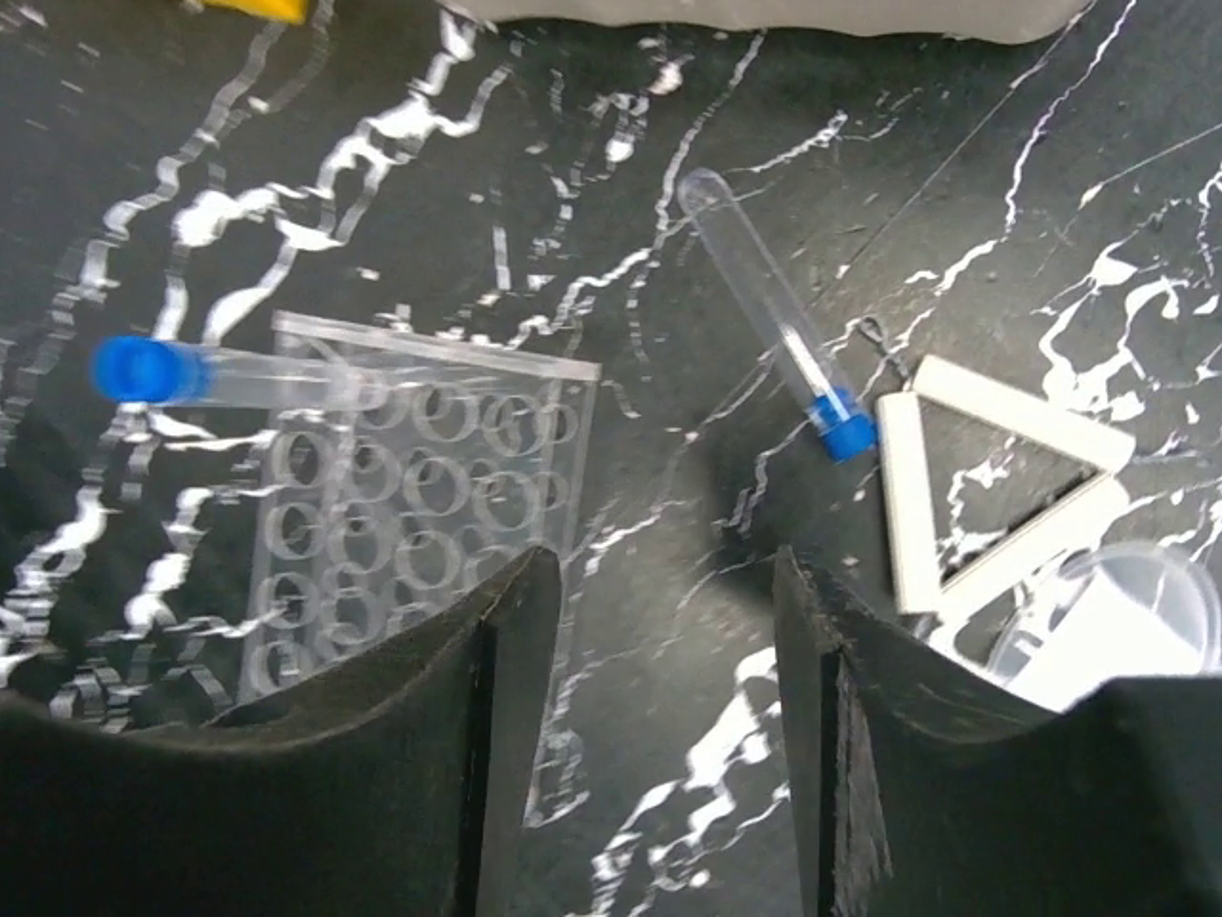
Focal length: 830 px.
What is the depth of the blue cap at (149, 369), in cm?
15.8
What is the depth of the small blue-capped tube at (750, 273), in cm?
21.9
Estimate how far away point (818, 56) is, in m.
0.213
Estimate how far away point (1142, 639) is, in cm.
20.8
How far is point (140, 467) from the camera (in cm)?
26.0
